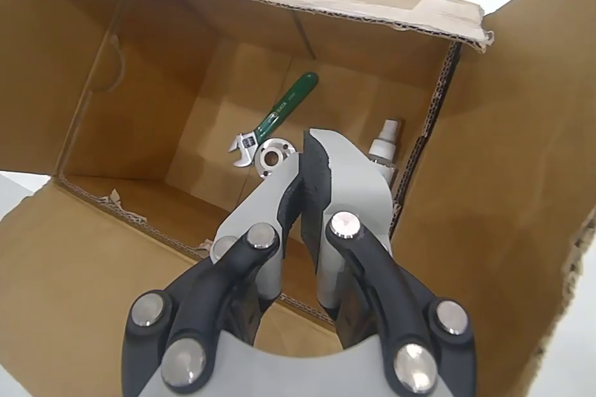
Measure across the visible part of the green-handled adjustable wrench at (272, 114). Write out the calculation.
Physical size ≈ 13.3 cm
Edges: (241, 153), (308, 72)
Size in the image = √((308 − 241)² + (153 − 72)²) = 105 px
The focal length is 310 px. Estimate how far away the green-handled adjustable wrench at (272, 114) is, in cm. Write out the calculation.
Distance = focal length × physical size / size in the image = 310 × 13.3 / 105 = 39.3 cm
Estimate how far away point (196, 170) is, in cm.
41.9
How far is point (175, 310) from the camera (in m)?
0.07
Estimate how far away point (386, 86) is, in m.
0.37
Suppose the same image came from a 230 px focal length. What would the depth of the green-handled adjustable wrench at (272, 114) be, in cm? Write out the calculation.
Distance = focal length × physical size / size in the image = 230 × 13.3 / 105 = 29.1 cm
